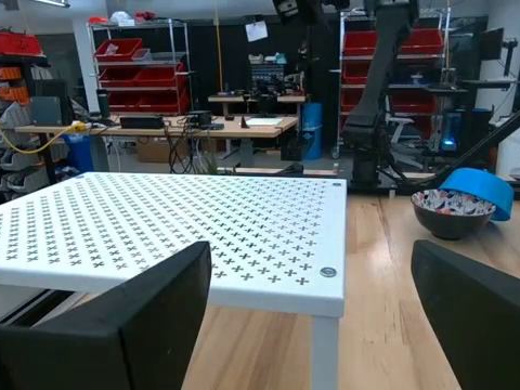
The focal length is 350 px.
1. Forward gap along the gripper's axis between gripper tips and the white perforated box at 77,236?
About 13.5 centimetres
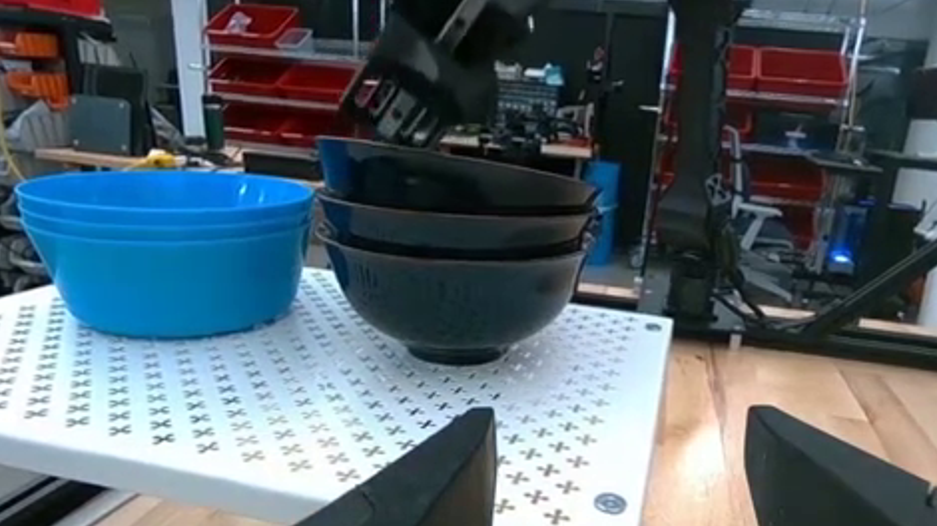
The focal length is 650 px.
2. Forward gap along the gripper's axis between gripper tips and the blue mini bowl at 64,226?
About 15.4 centimetres
